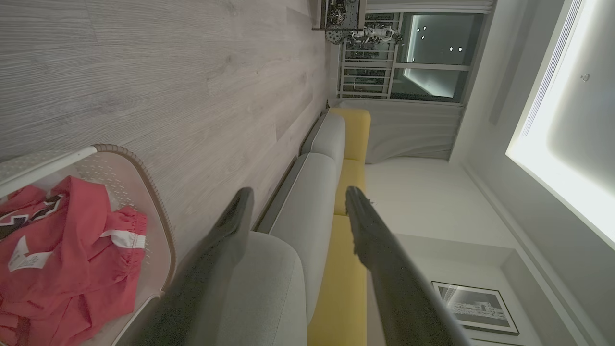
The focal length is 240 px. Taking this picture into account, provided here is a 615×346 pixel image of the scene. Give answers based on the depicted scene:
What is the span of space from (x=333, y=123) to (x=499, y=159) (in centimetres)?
253.6

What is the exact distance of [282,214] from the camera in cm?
124.8

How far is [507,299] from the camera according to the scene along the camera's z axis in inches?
83.83

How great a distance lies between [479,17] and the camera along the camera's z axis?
10.635 feet

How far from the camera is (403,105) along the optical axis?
12.072 feet

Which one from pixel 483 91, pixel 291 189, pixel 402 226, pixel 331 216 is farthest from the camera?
pixel 483 91

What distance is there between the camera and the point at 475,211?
284.3 centimetres

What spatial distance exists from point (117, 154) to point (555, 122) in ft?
12.999

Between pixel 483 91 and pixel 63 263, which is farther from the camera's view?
pixel 483 91

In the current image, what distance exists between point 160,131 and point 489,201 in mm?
3751

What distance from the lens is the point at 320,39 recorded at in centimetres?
256.9

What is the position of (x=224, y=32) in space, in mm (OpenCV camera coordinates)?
(-276, -451, 793)

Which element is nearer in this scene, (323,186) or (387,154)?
(323,186)

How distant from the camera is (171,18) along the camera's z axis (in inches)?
22.10

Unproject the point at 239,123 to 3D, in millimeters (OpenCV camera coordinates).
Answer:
(-271, -171, 964)

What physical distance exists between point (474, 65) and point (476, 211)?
2.138 metres

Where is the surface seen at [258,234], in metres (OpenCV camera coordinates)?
(-0.155, 0.232, 0.776)

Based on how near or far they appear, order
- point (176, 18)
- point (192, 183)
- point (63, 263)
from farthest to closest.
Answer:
point (192, 183) → point (176, 18) → point (63, 263)

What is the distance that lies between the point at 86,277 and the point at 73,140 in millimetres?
229

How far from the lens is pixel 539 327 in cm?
184.6

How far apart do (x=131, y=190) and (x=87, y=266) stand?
4.77 inches

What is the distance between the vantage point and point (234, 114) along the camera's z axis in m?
0.916

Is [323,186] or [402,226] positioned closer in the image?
[323,186]
